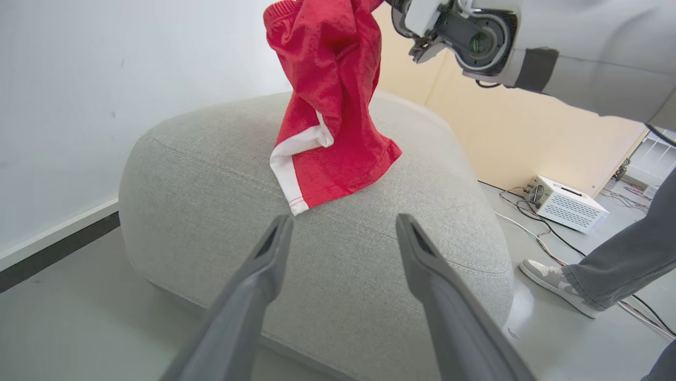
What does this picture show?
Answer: A robot arm holds a red garment with a white stripe over a rounded grey padded seat, while a person's leg shows at the right.
What is the direct line distance between the garment at (328,106) and the seat at (210,175) (m)? Use a full sentence.
Answer: The garment at (328,106) and the seat at (210,175) sit about 0.165 m from each other.
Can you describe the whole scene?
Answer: A large grey upholstered seat stands on a smooth grey floor beside a white wall, with a robot arm holding a red and white piece of clothing above it. Two dark gripper fingers reach in from the bottom of the view. On the right are a beige panel, a white box with cables around it, and the leg of someone in grey trousers and light shoes.
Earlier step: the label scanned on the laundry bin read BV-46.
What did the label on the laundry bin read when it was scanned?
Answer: BV-46
